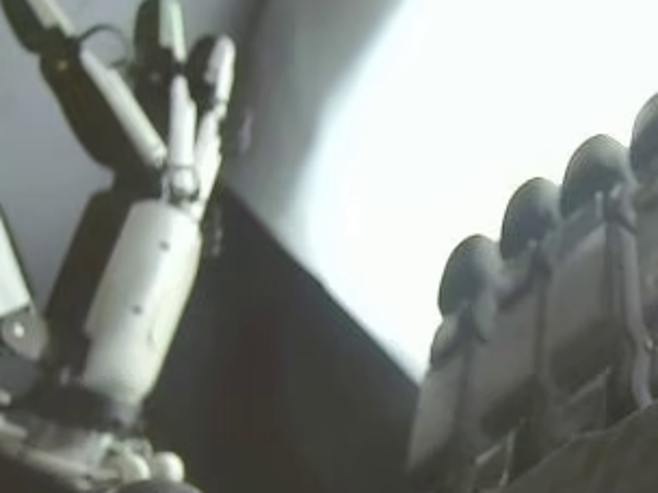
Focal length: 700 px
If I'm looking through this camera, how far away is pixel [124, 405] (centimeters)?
Approx. 35.3 centimetres.
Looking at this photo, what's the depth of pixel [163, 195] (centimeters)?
Approx. 38.3 centimetres.
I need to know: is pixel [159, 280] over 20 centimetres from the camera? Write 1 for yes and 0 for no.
1
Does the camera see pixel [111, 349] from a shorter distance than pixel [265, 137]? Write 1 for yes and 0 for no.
1
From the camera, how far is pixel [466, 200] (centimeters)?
Approx. 65.7 centimetres.
